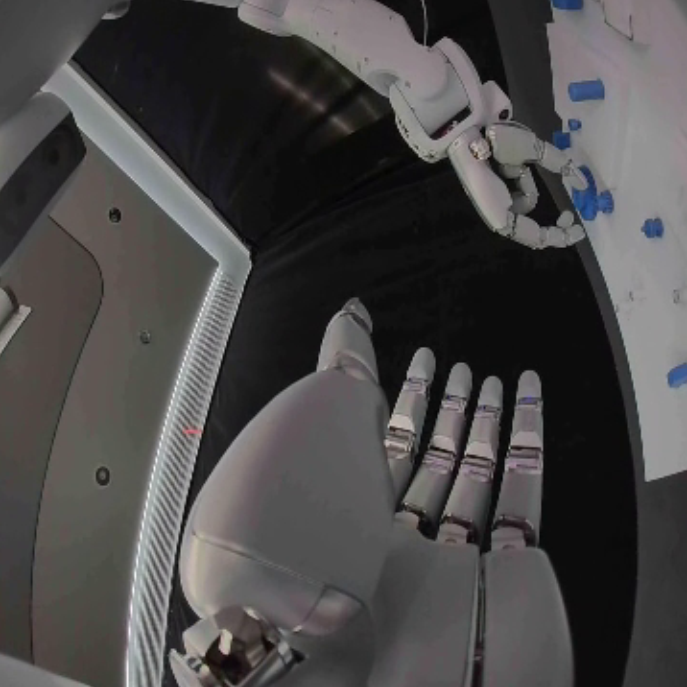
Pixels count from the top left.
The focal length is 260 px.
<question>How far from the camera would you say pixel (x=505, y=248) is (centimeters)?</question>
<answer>62.9 cm</answer>
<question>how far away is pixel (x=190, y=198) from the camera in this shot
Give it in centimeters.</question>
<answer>134.7 cm</answer>
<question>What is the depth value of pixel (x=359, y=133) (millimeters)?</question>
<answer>1072 mm</answer>
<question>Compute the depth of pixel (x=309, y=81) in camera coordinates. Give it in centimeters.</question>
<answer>92.8 cm</answer>
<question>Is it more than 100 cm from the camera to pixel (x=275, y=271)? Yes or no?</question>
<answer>Yes</answer>
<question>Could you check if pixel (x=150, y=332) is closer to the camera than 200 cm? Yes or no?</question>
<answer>Yes</answer>
